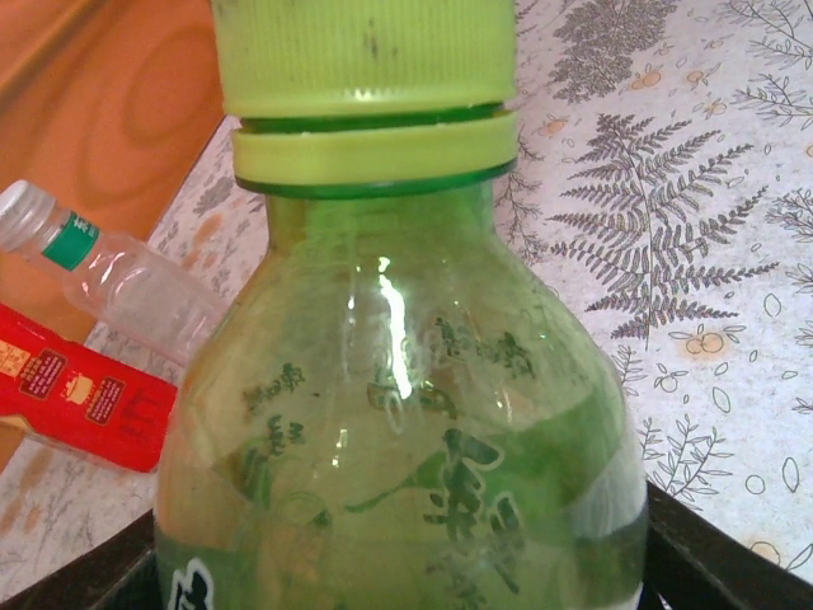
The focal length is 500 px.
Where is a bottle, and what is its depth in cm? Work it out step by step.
Pixel: (114, 278)
Opposite edges: (80, 309), (124, 233)
Size in pixels = √((124 − 80)² + (309 − 233)²) = 88 px
Real size ≈ 5.5 cm
Depth = focal length × real size / size in pixels = 500 × 5.5 / 88 = 31.2 cm
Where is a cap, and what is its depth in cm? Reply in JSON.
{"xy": [300, 60], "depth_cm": 5.8}
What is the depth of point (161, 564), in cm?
6.0
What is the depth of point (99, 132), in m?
0.589
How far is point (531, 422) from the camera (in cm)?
6.4
